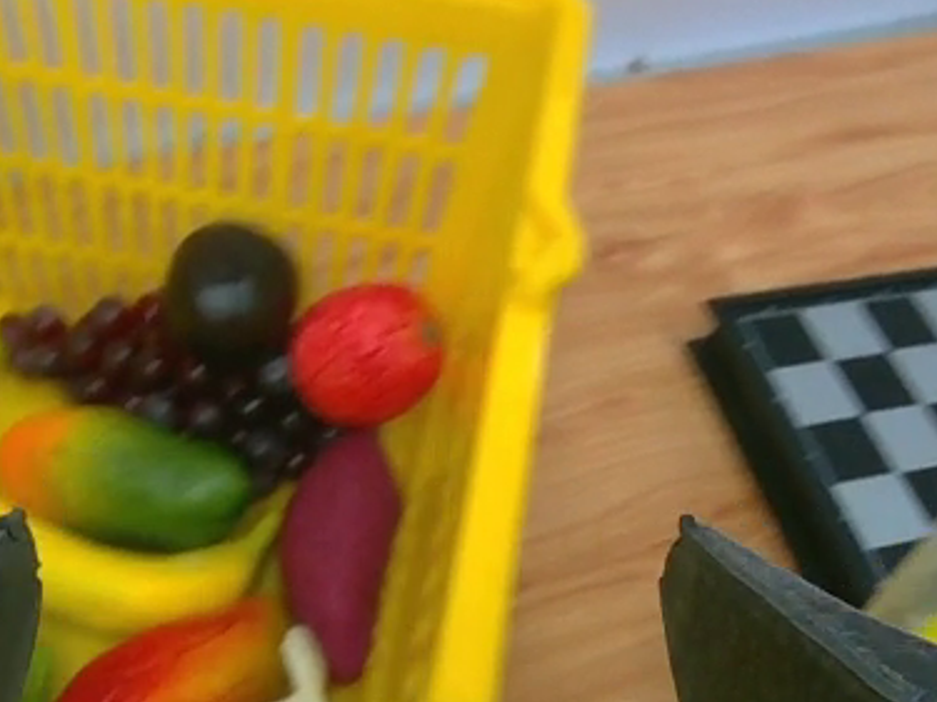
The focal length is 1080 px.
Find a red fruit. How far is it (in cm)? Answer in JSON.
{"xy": [368, 343], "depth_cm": 46.8}
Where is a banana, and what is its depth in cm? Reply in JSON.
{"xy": [118, 593], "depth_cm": 46.4}
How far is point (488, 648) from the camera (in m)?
0.249
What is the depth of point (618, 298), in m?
0.632
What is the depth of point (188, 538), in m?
0.477
